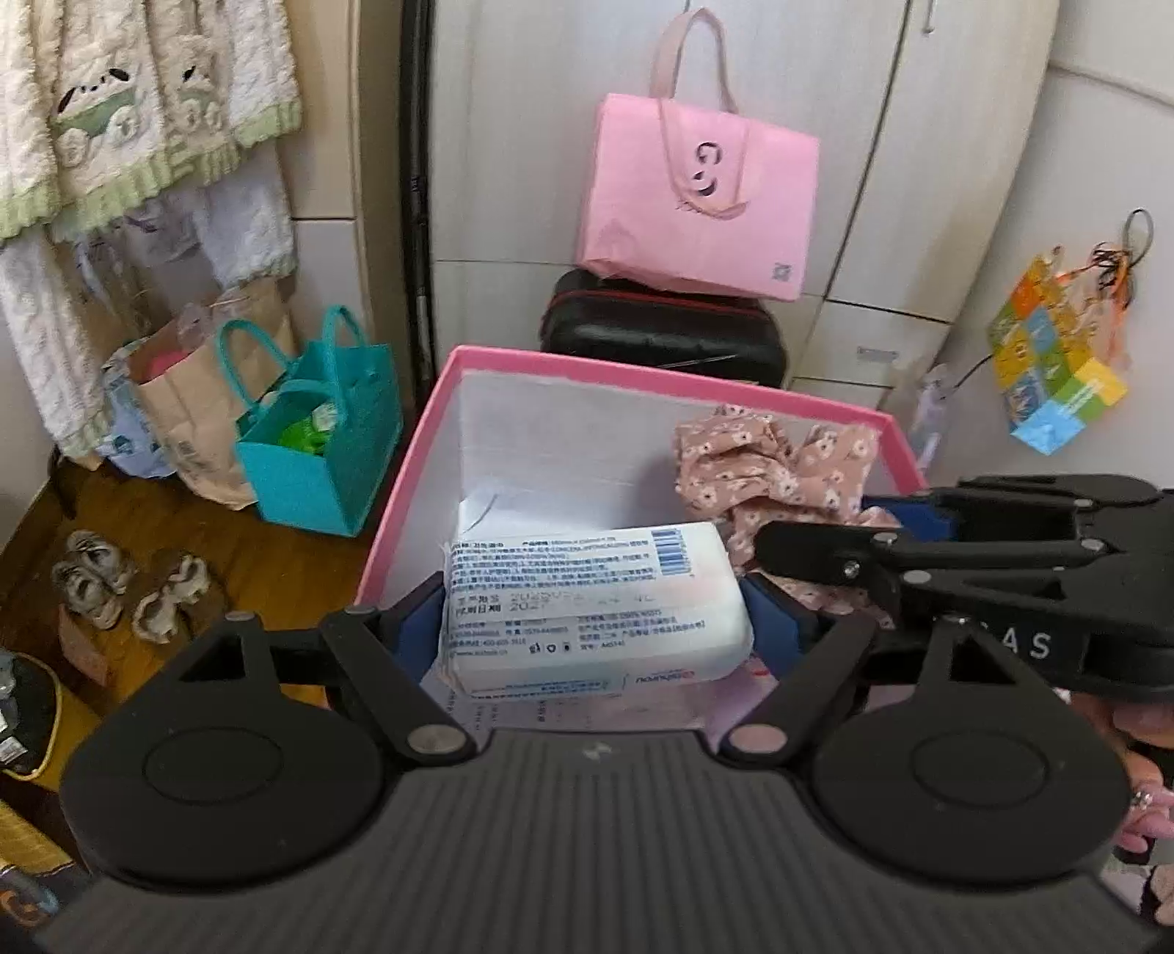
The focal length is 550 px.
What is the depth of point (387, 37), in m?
0.702
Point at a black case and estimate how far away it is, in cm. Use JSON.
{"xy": [609, 319], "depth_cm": 71.8}
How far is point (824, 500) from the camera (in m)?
0.160
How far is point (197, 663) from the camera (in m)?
0.069
